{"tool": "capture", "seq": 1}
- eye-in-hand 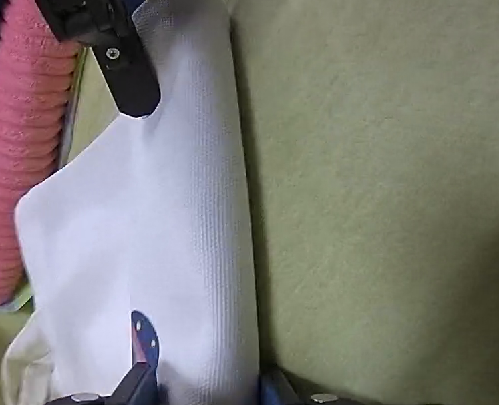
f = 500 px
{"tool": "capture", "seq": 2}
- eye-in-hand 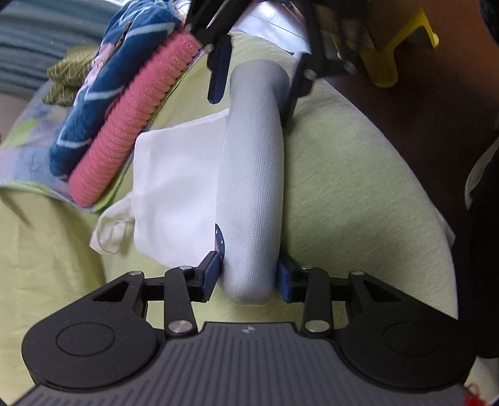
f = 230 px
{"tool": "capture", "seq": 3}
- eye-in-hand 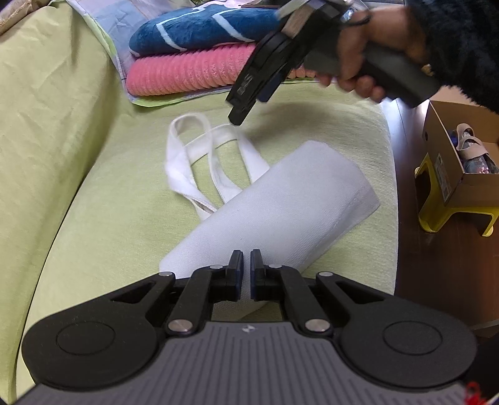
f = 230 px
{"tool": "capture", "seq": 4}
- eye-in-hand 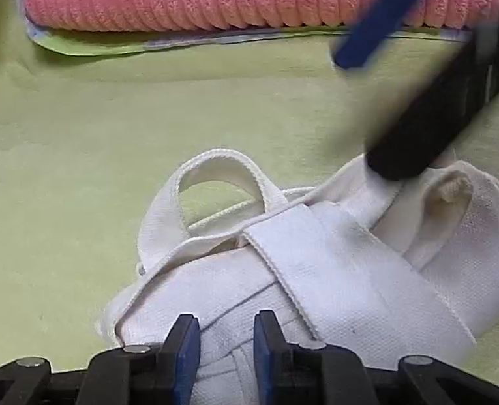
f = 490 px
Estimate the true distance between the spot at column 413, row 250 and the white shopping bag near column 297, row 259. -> 42 mm
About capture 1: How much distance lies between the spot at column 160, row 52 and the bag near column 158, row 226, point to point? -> 67 mm
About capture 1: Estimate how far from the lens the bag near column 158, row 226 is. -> 177 mm
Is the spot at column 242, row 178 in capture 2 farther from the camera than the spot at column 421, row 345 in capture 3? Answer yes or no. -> yes
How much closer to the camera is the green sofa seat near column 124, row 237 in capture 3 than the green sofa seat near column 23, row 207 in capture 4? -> 58 mm
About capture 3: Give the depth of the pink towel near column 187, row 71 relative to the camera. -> 412 mm
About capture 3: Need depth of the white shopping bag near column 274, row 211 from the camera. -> 170 mm
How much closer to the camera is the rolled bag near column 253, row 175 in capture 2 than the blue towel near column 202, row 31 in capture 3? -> 207 mm
